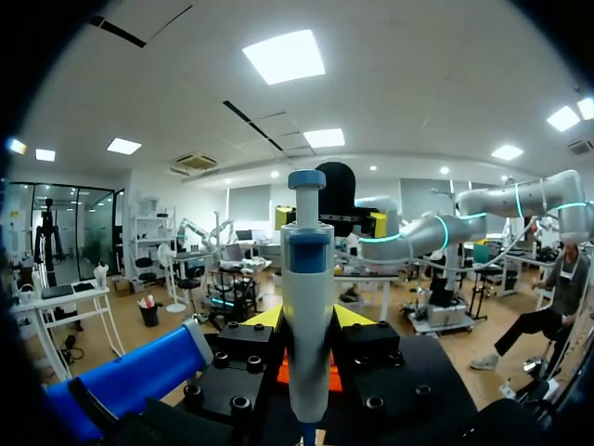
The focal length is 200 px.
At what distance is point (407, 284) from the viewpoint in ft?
11.639

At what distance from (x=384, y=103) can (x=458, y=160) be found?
250.5 centimetres

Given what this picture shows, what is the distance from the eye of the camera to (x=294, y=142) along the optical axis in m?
3.132

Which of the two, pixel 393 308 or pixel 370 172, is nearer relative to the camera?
pixel 393 308

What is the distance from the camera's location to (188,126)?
213.0cm

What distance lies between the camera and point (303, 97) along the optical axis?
72.88 inches

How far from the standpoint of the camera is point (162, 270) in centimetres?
350.6

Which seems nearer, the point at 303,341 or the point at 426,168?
the point at 303,341

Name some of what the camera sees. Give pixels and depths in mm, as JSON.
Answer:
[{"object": "pipette", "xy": [306, 316], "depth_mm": 79}]

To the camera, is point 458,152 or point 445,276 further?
point 458,152

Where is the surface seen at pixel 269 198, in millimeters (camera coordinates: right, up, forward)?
(-1071, 1007, 5648)

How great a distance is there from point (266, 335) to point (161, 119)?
2945mm

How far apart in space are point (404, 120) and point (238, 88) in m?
2.164

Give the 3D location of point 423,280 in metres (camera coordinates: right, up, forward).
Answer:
(2.593, -1.045, 3.718)

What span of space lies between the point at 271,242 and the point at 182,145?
3618 millimetres

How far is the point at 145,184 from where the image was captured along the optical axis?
11.091 ft

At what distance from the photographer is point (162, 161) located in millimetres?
3114

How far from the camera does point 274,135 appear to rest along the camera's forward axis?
9.230 feet
